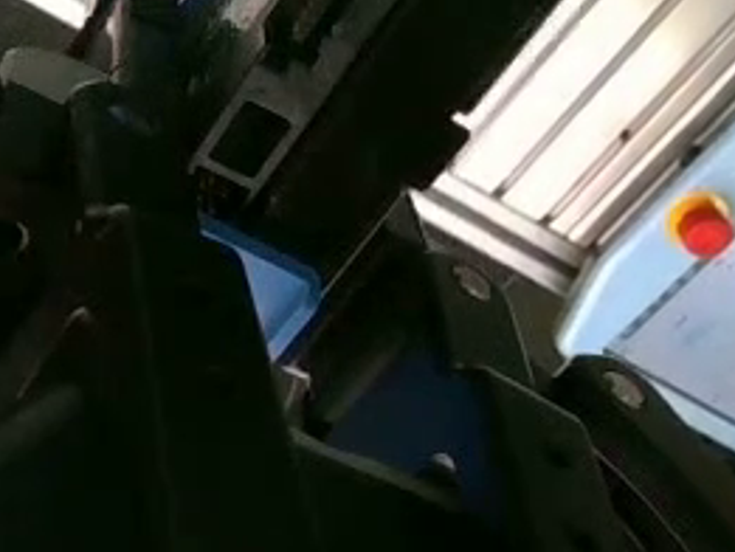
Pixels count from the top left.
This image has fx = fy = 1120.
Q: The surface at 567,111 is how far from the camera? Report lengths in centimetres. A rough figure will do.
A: Maybe 70 cm.
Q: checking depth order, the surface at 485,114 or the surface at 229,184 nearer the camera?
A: Going with the surface at 229,184.
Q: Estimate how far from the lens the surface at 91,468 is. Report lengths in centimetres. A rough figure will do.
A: I'd estimate 8 cm.
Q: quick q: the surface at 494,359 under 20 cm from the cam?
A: Yep
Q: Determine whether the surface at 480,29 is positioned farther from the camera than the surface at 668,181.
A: Nope
